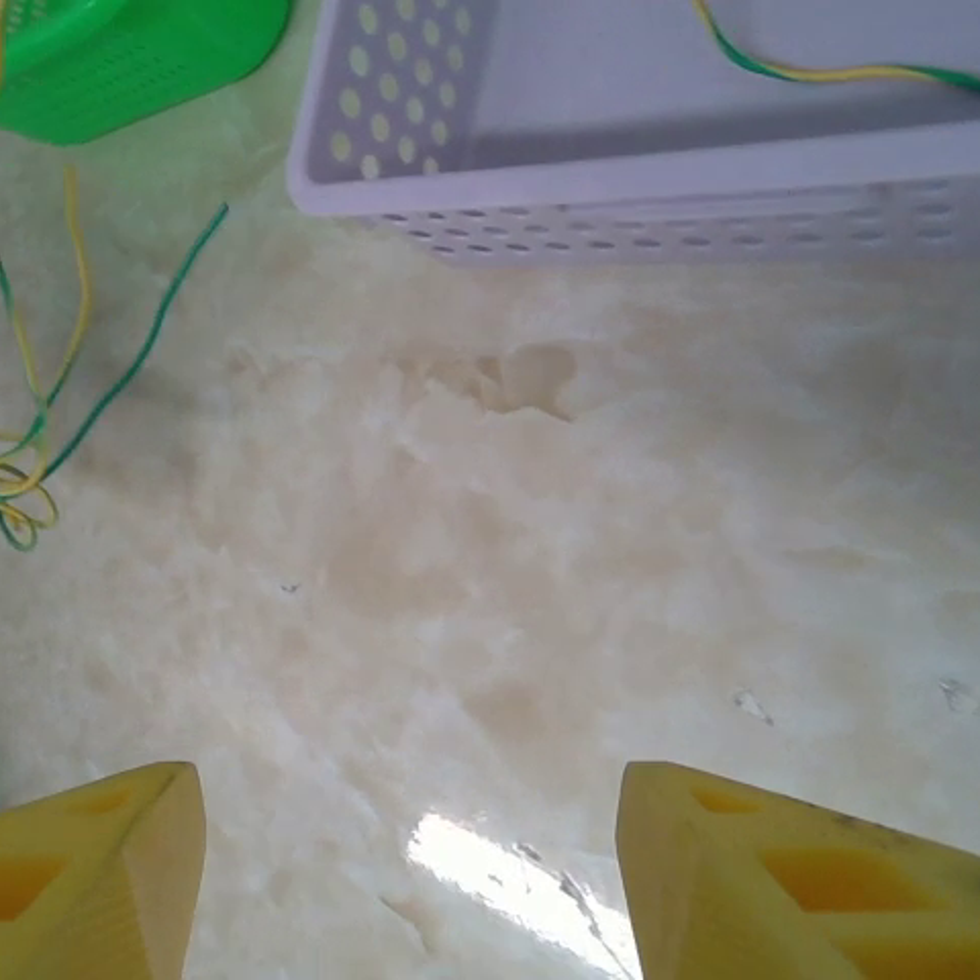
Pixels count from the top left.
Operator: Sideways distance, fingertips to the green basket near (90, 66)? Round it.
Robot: 6 inches to the left
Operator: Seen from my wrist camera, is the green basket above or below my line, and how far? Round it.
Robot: 4 inches up
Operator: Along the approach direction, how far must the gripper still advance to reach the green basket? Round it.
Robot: 14 inches
